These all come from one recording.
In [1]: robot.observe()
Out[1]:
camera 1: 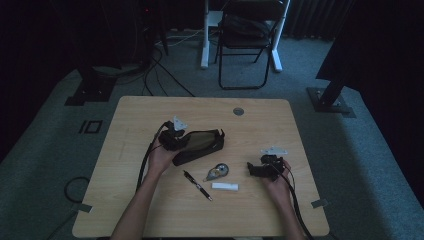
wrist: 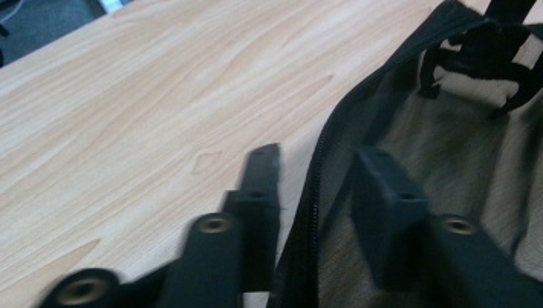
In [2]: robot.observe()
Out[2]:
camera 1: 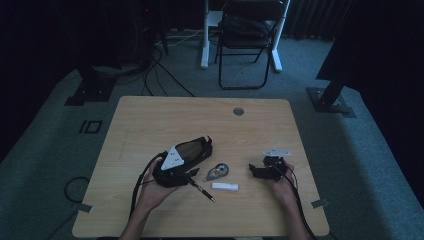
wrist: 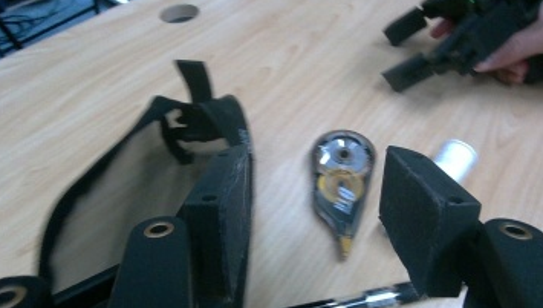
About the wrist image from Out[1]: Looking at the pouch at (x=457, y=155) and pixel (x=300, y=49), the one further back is pixel (x=300, y=49).
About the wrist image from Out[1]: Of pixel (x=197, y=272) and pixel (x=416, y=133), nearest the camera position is pixel (x=197, y=272).
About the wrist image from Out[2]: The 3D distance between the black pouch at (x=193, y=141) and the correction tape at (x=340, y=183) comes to 112 mm.
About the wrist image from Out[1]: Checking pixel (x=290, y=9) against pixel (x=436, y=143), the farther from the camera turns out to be pixel (x=290, y=9).
